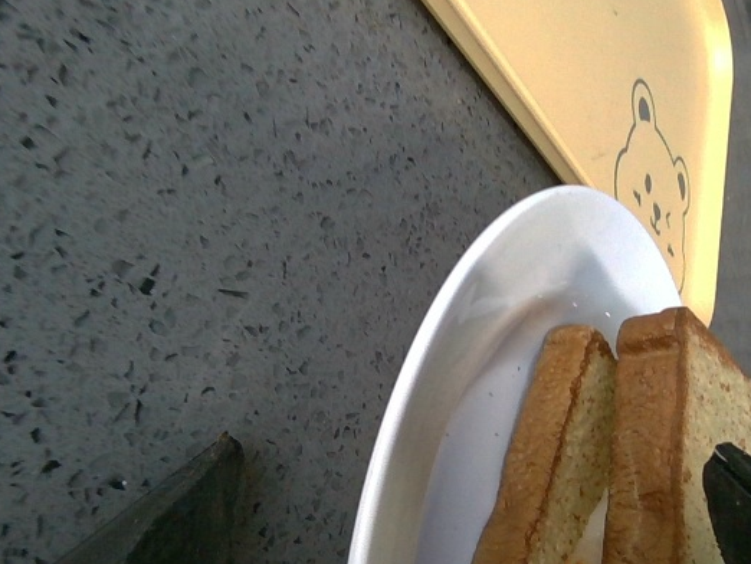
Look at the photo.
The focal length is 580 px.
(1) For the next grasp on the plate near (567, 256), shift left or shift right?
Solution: right
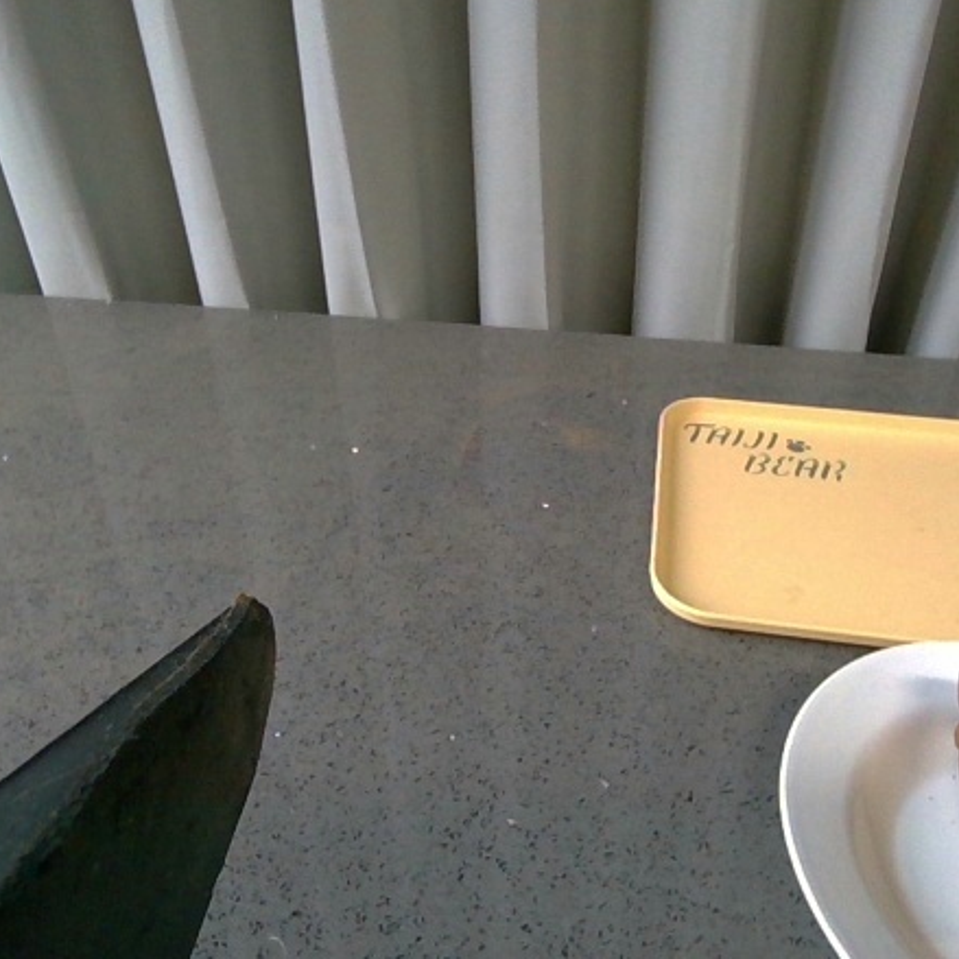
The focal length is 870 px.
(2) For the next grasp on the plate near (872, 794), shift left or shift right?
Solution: right
